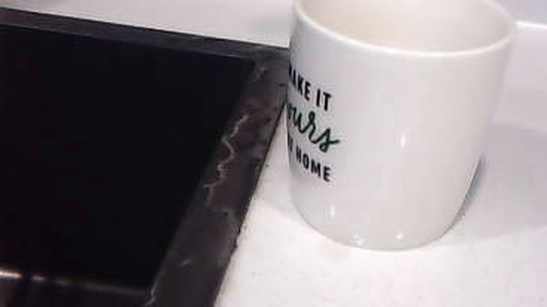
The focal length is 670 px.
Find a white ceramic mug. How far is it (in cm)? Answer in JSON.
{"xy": [398, 57], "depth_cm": 23.0}
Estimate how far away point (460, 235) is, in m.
0.30
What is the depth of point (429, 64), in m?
0.23
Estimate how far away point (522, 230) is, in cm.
30.3
